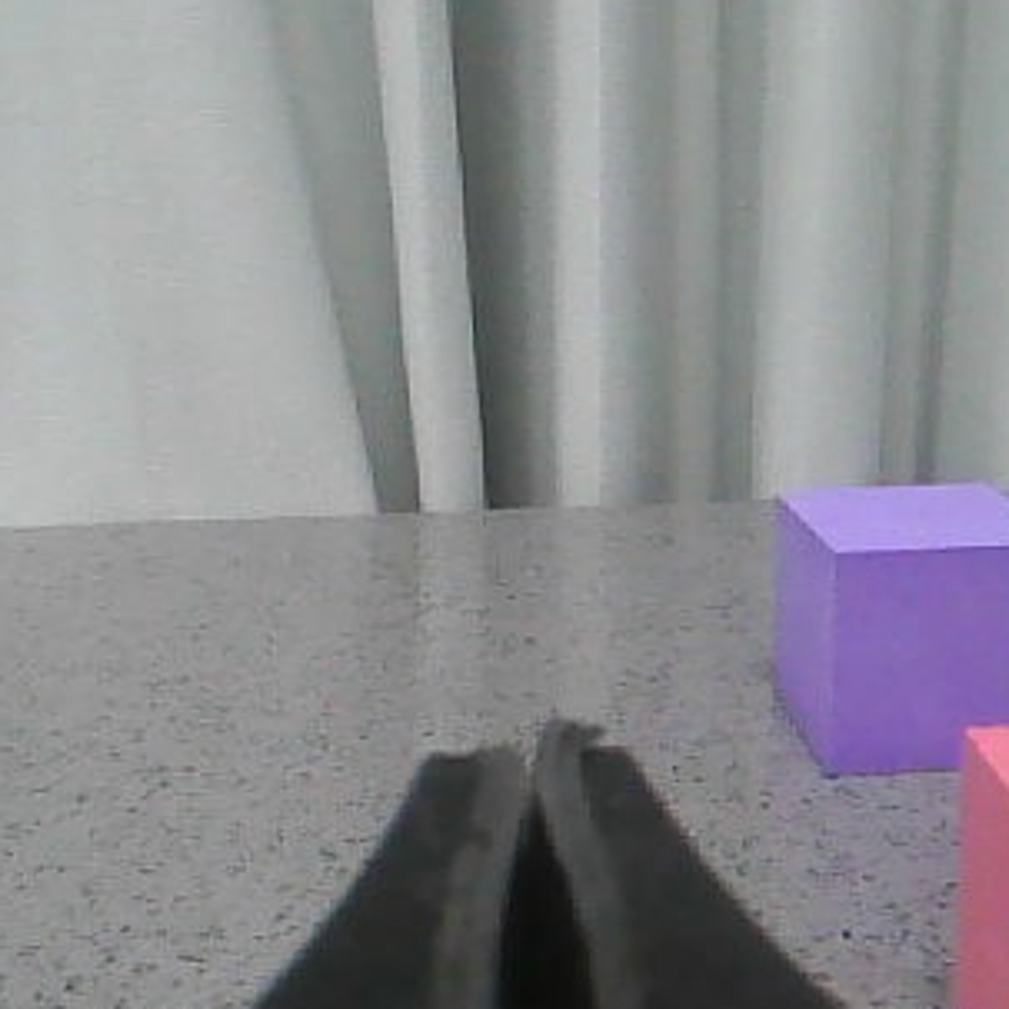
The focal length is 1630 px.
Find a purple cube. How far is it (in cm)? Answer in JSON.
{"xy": [924, 621], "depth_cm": 40.7}
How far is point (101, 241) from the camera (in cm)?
64.6
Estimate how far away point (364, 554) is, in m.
0.616
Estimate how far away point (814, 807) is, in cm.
39.9
